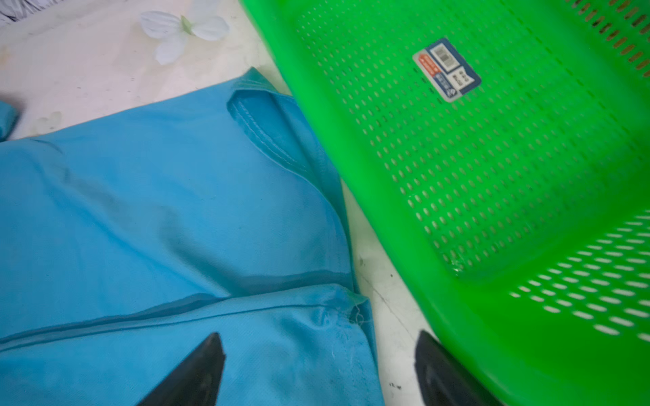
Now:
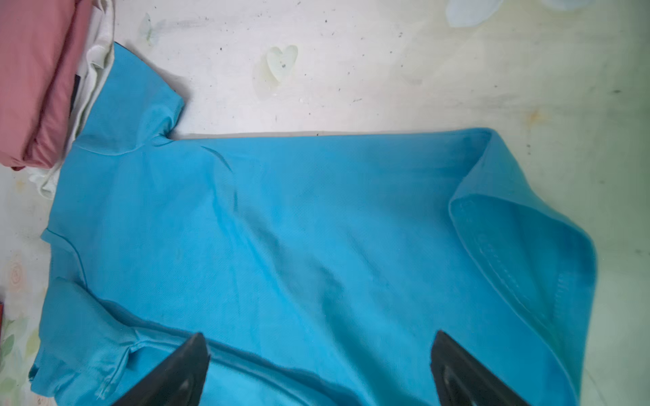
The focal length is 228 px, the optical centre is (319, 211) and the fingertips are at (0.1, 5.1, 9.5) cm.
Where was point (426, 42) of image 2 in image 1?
[149, 78]
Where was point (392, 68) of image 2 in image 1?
[133, 100]
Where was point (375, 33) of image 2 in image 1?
[116, 83]
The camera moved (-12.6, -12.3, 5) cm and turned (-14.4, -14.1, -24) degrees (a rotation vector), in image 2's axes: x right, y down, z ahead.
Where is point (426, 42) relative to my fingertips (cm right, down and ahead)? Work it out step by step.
In image 1: (149, 78)
Lens distortion: small
Without the rotation = (149, 78) rotated by (14.4, 14.1, 24) degrees = (279, -46)
Parallax in x = 279 - 426 = -147 px
Pixels from centre = 279 - 319 = -40 px
Depth = (focal length · move right - pixels from centre · move ahead) / parallax = (228 · (-12.6) - (-40) · 5) / (-147) = (-2872.8 - (-200)) / (-147) = -2672.8 / (-147) = 18.2 cm
Right of the camera ≈ 8.6 cm
Down from the camera ≈ -12.7 cm
Offset = (right, down, depth) - fingertips = (8.6, -12.7, 18.2) - (0.1, 5.1, 9.5) = (8.5, -17.8, 8.7) cm
Between the fingers? no
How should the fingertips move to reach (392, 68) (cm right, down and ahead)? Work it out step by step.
In image 1: (133, 100)
Lens distortion: small
Without the rotation = (133, 100) rotated by (14.4, 14.1, 24) degrees = (257, -22)
Parallax in x = 257 - 392 = -135 px
Pixels from centre = 257 - 319 = -62 px
Depth = (focal length · move right - pixels from centre · move ahead) / parallax = (228 · (-12.6) - (-62) · 5) / (-135) = (-2872.8 - (-310)) / (-135) = -2562.8 / (-135) = 19.0 cm
Right of the camera ≈ 6.2 cm
Down from the camera ≈ -11.2 cm
Offset = (right, down, depth) - fingertips = (6.2, -11.2, 19.0) - (0.1, 5.1, 9.5) = (6.1, -16.3, 9.5) cm
Between the fingers? no
